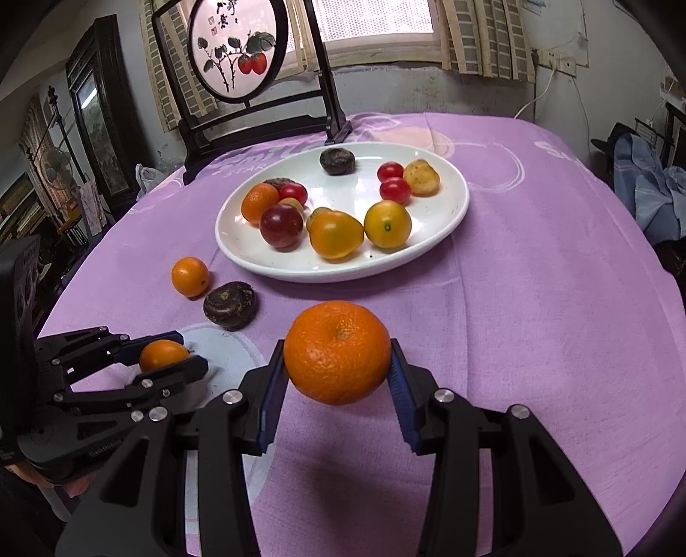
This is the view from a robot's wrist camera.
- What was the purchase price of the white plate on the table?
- The photo does not show what the plate cost, so its price cannot be determined.
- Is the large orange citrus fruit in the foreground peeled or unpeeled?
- Unpeeled
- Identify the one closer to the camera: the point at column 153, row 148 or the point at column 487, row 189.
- The point at column 487, row 189
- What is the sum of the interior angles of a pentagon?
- The interior angles of a pentagon sum to 540 degrees.
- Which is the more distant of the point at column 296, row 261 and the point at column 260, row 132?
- The point at column 260, row 132
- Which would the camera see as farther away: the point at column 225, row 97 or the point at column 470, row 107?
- The point at column 470, row 107
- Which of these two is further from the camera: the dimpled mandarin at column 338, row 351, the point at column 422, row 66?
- The point at column 422, row 66
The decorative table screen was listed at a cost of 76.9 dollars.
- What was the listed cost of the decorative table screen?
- The decorative table screen was listed at 76.9 dollars.
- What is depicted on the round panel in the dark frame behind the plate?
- Red fruit with leaves and dark written characters
